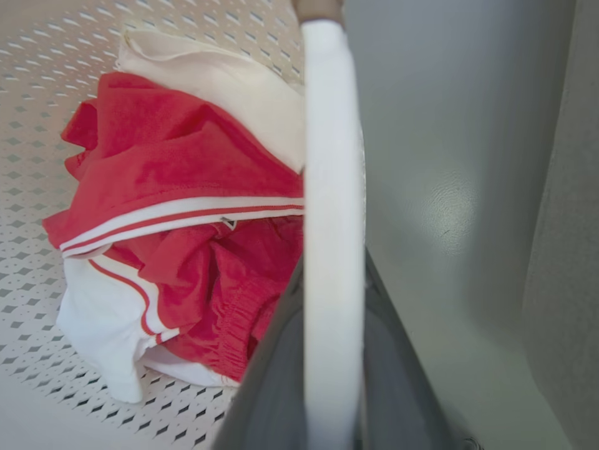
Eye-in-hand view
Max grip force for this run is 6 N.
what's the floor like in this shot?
It's a plain, smooth grey-green floor with a slight shine.
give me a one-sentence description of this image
A wrist-camera view looks down on a perforated white basket holding red and white clothes, with a blurry white bar and dark gripper parts in front.
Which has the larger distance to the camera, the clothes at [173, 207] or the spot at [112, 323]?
spot at [112, 323]
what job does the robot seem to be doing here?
Handling laundry, by the look of it
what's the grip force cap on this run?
6 N
